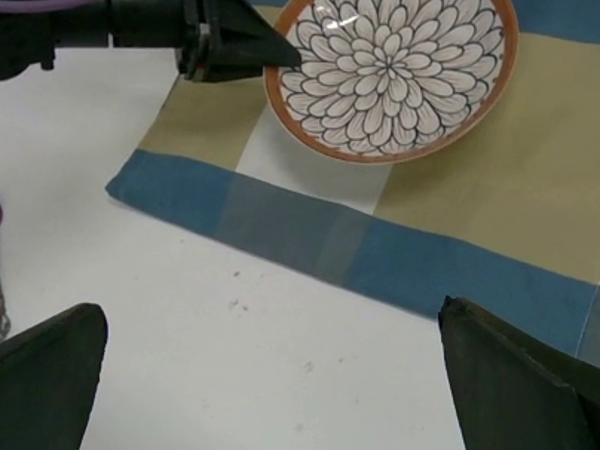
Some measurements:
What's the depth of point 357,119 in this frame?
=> It's about 50.2 cm away.
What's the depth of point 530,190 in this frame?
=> It's about 44.9 cm away.
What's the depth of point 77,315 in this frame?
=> It's about 13.1 cm away.
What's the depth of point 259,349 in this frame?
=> It's about 48.3 cm away.
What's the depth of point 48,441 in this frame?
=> It's about 11.3 cm away.
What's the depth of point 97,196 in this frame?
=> It's about 61.0 cm away.
